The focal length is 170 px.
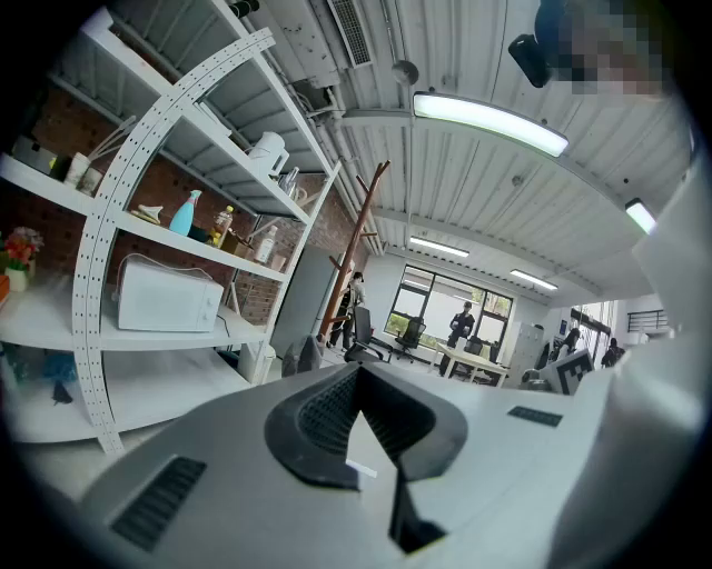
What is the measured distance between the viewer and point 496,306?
3.788 metres

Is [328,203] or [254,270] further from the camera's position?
[328,203]

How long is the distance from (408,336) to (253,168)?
172.02 inches

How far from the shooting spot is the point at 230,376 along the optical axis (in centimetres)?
94.1

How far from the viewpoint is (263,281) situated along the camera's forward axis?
5.401ft

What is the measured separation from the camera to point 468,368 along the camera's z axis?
128.67 inches

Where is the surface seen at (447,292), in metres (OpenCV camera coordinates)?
(2.497, 0.312, 4.216)

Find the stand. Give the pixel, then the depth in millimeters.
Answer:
(347, 257), 674 millimeters

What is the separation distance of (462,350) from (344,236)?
295.9 centimetres

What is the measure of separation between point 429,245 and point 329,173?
7.760ft

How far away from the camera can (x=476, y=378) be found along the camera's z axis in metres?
3.179

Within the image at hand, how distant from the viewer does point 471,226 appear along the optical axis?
8.138 ft

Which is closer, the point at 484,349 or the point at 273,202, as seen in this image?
the point at 273,202

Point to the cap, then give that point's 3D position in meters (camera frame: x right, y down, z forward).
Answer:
[306, 355], at (-0.171, 0.257, 0.544)

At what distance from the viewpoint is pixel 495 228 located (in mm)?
2223

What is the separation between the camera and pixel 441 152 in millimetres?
1491

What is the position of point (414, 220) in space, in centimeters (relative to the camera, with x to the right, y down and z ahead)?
(104.5, -108.6, 280.2)

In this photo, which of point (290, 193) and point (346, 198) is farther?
point (346, 198)

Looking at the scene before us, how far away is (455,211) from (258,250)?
9.026ft
